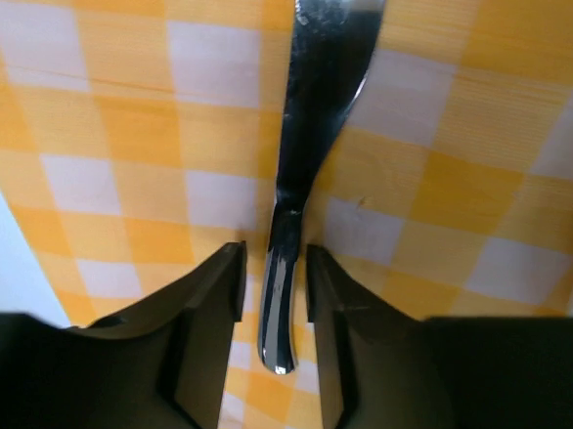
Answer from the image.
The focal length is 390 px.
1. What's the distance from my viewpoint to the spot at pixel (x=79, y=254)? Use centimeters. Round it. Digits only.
17
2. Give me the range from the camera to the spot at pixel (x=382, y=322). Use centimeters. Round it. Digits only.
8
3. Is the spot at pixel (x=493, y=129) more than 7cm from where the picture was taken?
yes
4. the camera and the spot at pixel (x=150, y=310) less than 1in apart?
no
